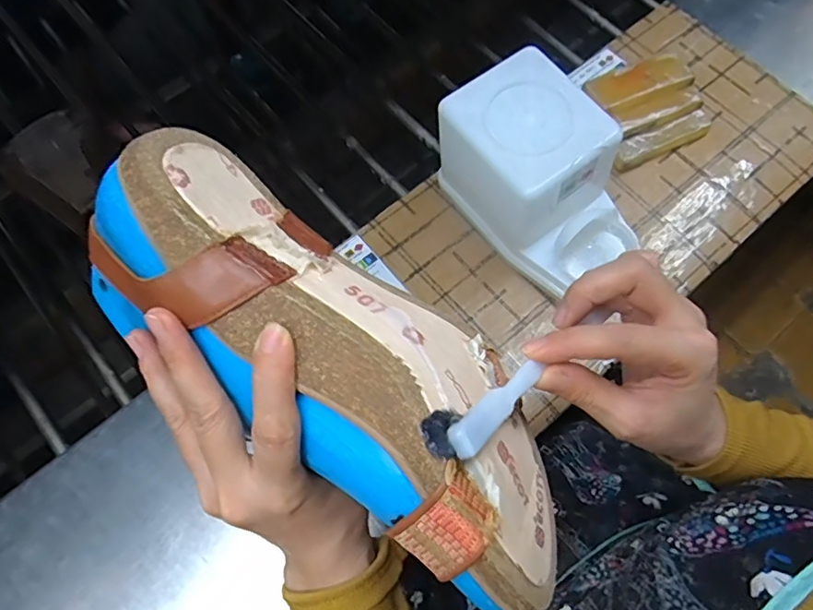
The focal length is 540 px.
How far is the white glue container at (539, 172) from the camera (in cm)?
43.2
